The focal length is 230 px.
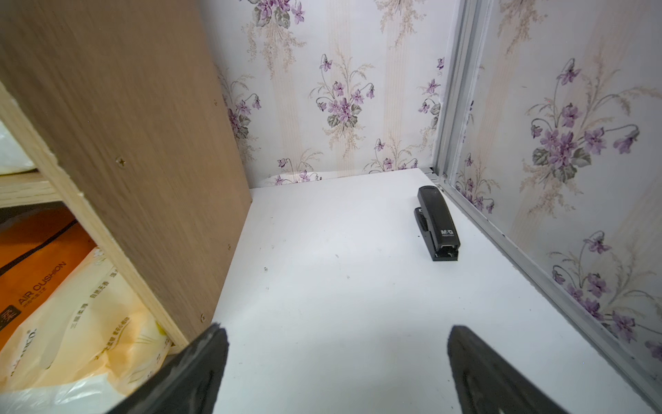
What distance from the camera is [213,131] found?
0.990 feet

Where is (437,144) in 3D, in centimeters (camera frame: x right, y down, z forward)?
(23.4, -12.8, 51.8)

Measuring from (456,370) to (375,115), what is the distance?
45.3cm

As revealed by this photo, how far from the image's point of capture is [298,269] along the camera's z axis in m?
0.293

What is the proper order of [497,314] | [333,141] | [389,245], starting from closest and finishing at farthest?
[497,314], [389,245], [333,141]

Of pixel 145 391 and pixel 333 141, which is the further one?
pixel 333 141

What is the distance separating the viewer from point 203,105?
0.917ft

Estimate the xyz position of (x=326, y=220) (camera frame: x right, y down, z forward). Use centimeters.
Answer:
(-1.0, 2.2, 37.1)

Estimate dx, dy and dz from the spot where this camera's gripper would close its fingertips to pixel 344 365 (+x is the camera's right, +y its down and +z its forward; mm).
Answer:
(10, 79, 108)

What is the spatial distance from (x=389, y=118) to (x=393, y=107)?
0.021m

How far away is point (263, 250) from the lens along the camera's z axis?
0.326 meters

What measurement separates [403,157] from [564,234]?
299 millimetres

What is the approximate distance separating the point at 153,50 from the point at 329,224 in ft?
0.886

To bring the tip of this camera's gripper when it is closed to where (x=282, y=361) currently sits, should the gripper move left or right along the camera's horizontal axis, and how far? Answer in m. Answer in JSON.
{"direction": "left", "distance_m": 0.045}

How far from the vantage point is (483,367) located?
0.074 meters

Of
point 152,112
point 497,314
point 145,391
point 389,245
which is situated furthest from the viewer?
point 389,245

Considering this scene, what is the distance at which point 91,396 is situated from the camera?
153 millimetres

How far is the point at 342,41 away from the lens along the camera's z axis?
1.351 ft

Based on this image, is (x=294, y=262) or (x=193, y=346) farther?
(x=294, y=262)

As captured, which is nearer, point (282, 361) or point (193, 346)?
point (193, 346)

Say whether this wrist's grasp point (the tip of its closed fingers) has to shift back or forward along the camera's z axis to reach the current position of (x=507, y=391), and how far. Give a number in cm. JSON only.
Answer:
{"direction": "back", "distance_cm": 3.2}

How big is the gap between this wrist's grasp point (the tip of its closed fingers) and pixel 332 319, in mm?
154

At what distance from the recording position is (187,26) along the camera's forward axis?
261 mm

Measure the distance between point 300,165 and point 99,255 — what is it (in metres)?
0.349

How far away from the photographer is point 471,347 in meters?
0.081

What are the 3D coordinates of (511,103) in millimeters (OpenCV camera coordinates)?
(280, -150, 362)

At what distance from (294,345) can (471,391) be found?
6.82 inches
